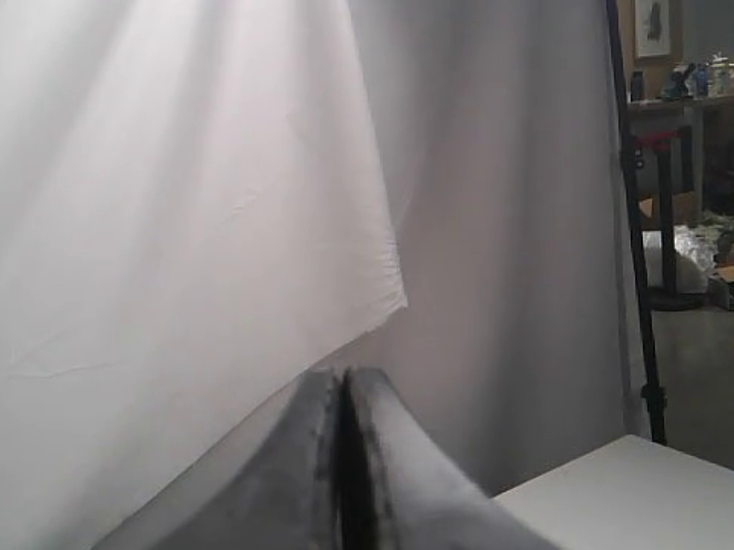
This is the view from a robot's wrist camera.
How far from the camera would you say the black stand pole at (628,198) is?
Around 109.5 cm
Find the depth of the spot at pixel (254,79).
Around 84.0 cm
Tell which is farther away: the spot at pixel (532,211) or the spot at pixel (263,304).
The spot at pixel (532,211)
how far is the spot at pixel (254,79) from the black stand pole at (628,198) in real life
Around 57.4 cm
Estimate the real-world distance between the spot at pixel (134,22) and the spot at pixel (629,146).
Around 69.7 cm
